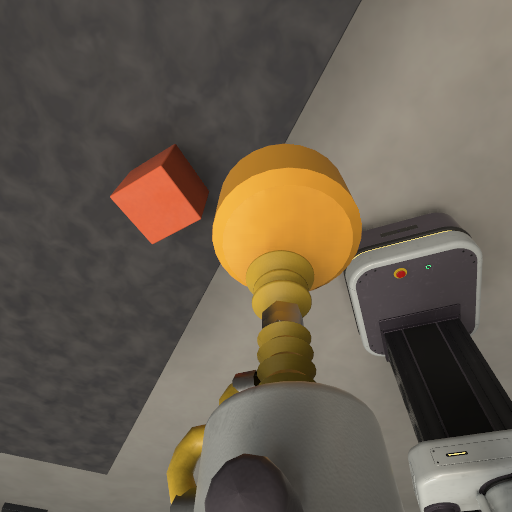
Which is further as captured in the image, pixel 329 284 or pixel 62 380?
pixel 329 284

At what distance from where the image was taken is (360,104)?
116.5 cm

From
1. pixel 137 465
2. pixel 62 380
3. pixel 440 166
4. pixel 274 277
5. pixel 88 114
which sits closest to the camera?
pixel 274 277

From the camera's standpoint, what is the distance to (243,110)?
427mm

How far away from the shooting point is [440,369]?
123.4cm

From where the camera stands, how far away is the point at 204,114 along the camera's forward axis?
431 mm

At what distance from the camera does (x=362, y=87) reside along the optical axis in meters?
1.13

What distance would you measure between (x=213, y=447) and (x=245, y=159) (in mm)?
93

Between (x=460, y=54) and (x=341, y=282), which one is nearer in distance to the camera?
(x=460, y=54)

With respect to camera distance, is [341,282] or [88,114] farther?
[341,282]

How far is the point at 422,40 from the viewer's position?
1055 mm

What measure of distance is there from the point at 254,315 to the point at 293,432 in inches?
67.98

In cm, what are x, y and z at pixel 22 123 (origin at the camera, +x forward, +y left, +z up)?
(44.1, 30.1, 17.1)

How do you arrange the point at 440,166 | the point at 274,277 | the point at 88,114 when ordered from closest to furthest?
the point at 274,277 → the point at 88,114 → the point at 440,166

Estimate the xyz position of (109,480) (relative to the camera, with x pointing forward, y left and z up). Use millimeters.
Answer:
(2977, 1272, -1949)

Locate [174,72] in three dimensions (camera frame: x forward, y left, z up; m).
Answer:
(0.404, 0.096, 0.216)

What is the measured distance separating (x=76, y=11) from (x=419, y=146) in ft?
3.88

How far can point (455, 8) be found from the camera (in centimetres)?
100.7

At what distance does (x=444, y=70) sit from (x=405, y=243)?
0.58 metres

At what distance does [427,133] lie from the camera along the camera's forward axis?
121.7 centimetres

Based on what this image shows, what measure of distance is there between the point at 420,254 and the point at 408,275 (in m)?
0.10

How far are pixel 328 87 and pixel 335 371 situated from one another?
1.54m

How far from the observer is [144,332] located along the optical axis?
0.67m
